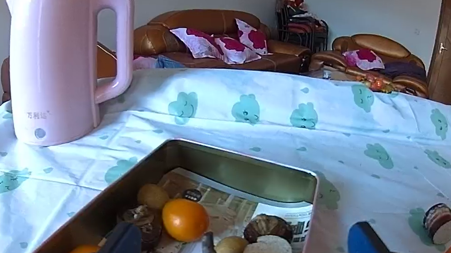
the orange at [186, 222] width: 3.7 cm
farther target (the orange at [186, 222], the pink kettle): the pink kettle
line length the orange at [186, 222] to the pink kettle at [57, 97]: 25.0 cm
